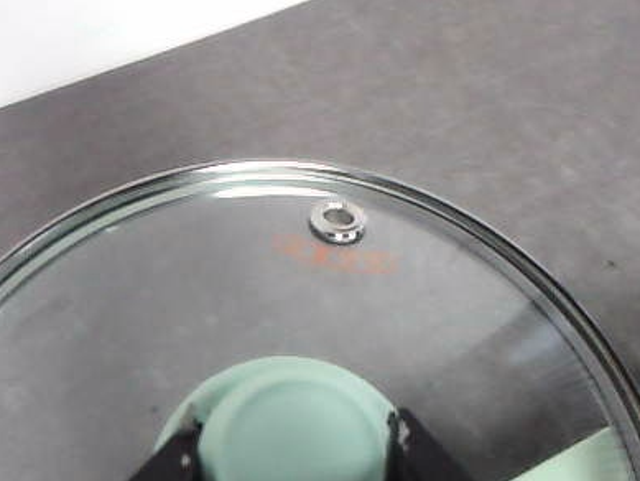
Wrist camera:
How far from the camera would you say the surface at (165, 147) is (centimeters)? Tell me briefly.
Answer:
The camera sees the surface at (165, 147) at a depth of 50.5 cm.
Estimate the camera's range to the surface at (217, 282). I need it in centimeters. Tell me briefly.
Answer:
Along the camera's viewing axis, the surface at (217, 282) is 18.0 cm out.
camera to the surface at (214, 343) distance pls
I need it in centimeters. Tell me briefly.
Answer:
Seen from the camera, the surface at (214, 343) lies at a depth of 18.4 cm.
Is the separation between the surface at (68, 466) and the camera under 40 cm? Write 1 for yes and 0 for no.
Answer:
1
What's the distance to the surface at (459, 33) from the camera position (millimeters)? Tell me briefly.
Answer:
In this image, the depth of the surface at (459, 33) is roughly 575 mm.
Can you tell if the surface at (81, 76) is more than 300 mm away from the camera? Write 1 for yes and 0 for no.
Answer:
1
